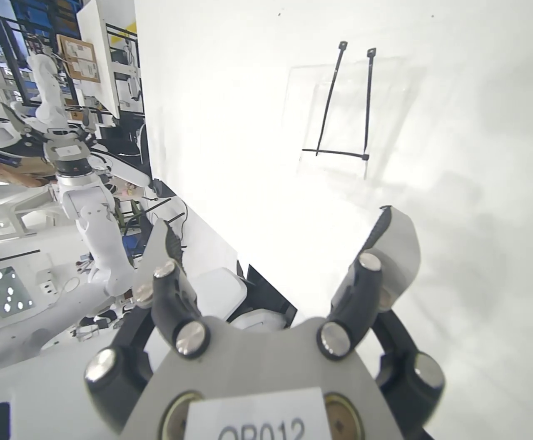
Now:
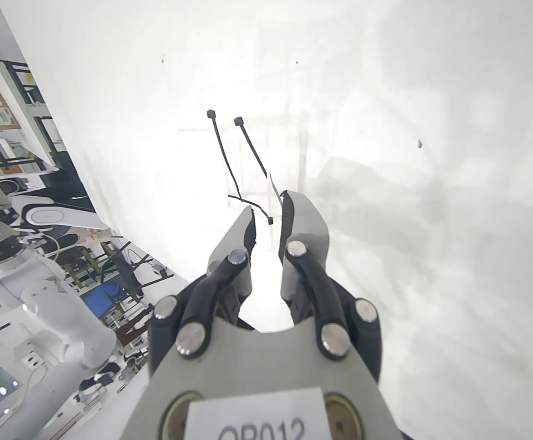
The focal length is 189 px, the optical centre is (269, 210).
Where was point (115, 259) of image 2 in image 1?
[139, 218]
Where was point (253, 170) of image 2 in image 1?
[341, 126]
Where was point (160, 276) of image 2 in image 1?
hidden
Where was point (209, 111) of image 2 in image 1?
[342, 43]
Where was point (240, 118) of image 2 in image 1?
[374, 49]
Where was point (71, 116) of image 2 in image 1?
[161, 67]
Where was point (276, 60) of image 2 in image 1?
[409, 15]
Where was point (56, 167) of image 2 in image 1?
[114, 123]
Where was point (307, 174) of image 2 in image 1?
[402, 132]
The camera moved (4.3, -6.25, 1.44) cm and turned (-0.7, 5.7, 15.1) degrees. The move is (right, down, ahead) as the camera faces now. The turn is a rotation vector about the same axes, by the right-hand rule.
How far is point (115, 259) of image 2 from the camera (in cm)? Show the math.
Same point in image 1: (139, 218)
Lens distortion: too large to triangulate
Estimated depth ≈ 232.9 cm
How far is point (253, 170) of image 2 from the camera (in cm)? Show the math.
Same point in image 1: (341, 126)
Lens distortion: small
Without the rotation = (341, 126) rotated by (0.7, -5.7, -15.1) degrees = (297, 112)
Shift in y = 112 − 170 = -58 px
Pixels from centre = 112 − 210 = -98 px
Depth = (focal length × move down − pixels from centre × move ahead) / shift = (189 × (-6.25) − (-98) × 1.44) / (-58) = (-1181.25 − (-141.12)) / (-58) = -1040.13 / (-58) = 17.9 cm
